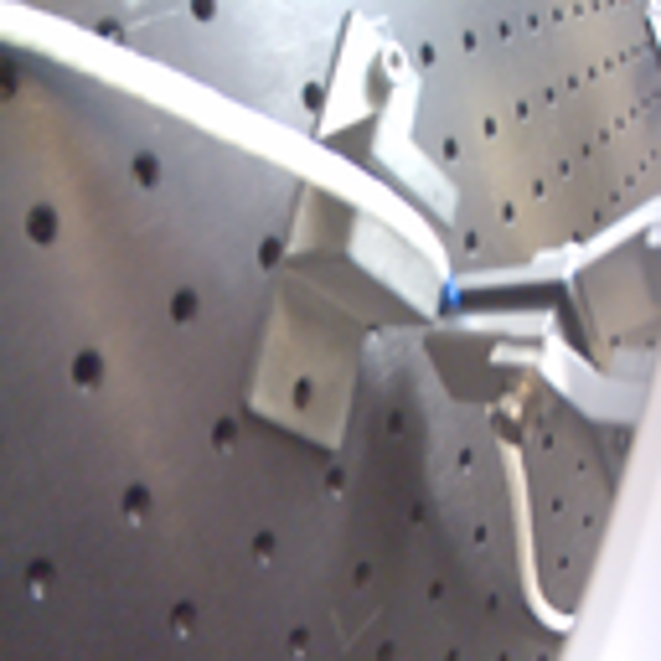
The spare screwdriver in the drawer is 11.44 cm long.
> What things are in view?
perforated metal table, metal brackets, white cable, thin pale cable, gripper jaws
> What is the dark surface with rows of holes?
a perforated metal tabletop
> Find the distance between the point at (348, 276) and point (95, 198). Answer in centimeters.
Around 5.8 centimeters, point to point.
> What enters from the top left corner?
a thick white cable
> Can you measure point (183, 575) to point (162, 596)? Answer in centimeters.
Approximately 0.6 centimeters.
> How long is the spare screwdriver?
11.44 cm
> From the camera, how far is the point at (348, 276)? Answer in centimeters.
The camera is 12.3 centimeters from the point at (348, 276).
